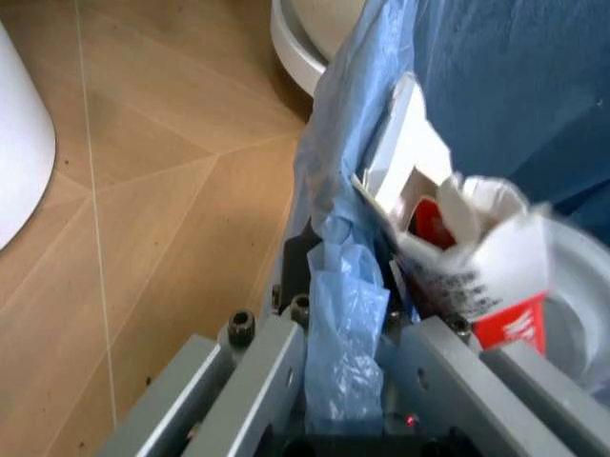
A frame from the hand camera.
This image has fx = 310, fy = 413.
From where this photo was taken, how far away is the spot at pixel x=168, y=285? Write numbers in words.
Eighteen inches

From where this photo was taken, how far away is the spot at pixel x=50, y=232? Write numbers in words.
Eighteen inches

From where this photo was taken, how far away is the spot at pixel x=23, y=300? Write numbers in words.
Sixteen inches

